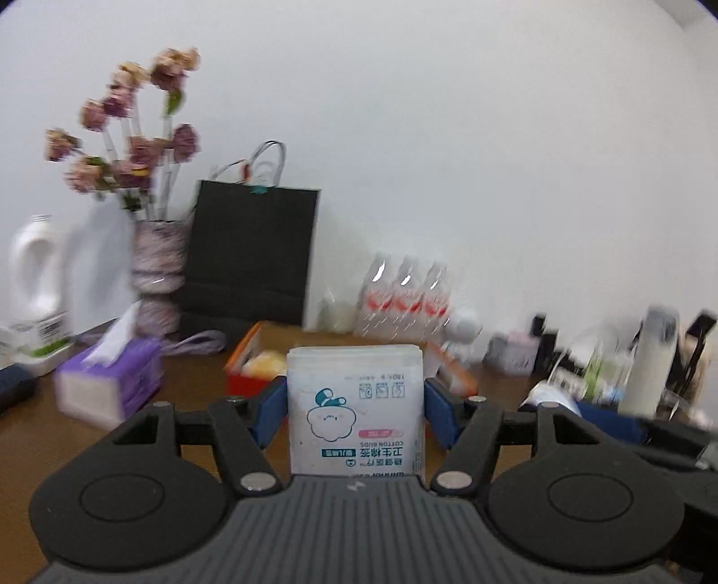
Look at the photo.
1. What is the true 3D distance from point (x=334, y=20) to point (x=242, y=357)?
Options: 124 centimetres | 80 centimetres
80 centimetres
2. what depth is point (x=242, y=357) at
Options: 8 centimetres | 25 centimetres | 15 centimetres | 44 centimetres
44 centimetres
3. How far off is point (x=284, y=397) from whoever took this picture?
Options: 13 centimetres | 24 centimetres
13 centimetres
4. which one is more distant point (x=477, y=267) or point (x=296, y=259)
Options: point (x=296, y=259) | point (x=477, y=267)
point (x=477, y=267)
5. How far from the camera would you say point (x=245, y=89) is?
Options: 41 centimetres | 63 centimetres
63 centimetres
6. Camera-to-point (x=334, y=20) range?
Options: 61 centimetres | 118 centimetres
61 centimetres
